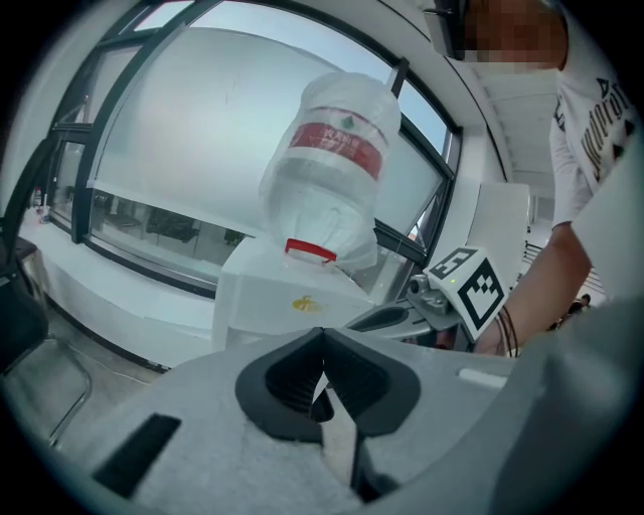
Question: At what distance from the camera does the upturned bottle @ <332, 150> appear? No need to be exact.
Answer: 9in

Question: Between point <436, 143> and point <192, 301>, which is at greater depth?
Answer: point <436, 143>

Question: Tell me if point <239, 216> is nearer to the camera than 21in. (Y/N)
Answer: N

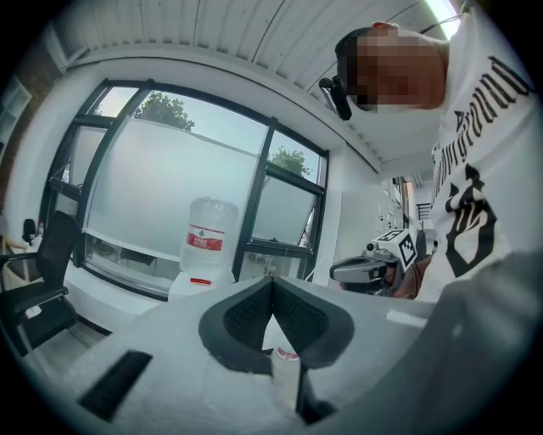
Question: At what distance from the camera does point <277, 149> appear? No need to be exact.
Answer: 59in

Question: Between point <206, 298> and point <279, 240>, which is at greater depth?
Answer: point <279, 240>

Question: Tell me if point <289, 209> is nearer to the camera than 100in. (Y/N)
Answer: Y

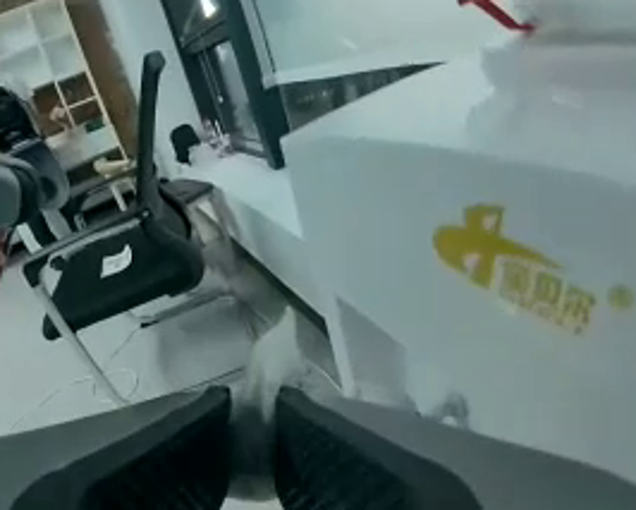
Question: At what distance from the camera does point <187, 116> appear? No need to be exact.
Answer: 87in

Question: Between point <1, 44> and the black office chair @ <108, 259>, which is at greater depth?
Answer: point <1, 44>

Question: Tell me if point <65, 10> is nearer to the camera than 60in. (Y/N)
Answer: N

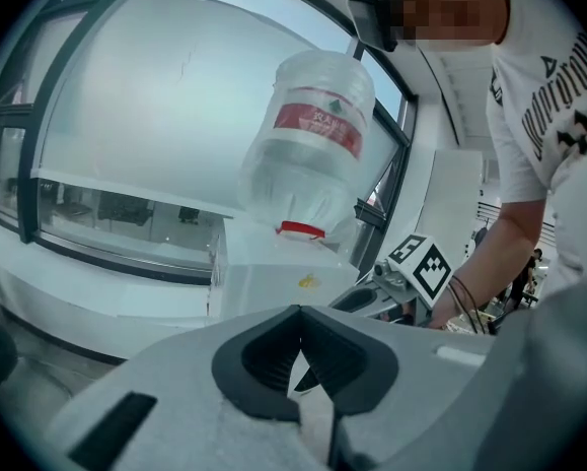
Question: At what distance from the camera does the upturned bottle @ <311, 128> appear? No need to be exact.
Answer: 9in

Question: Between point <219, 126> and point <230, 281>, which is at greater depth?
Answer: point <219, 126>

Question: Tell me if point <230, 148> is nearer to the camera than 14in. (Y/N)
Answer: N

